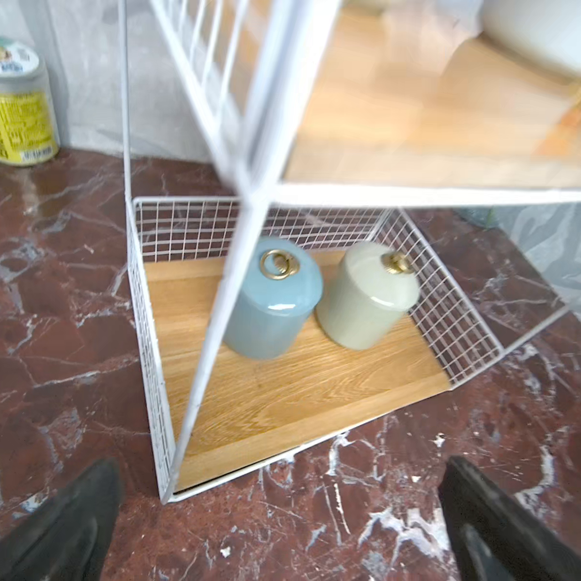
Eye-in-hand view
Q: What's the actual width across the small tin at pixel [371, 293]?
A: 7 centimetres
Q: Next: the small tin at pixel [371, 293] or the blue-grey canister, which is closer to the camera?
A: The blue-grey canister
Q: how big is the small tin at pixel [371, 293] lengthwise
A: 10 centimetres
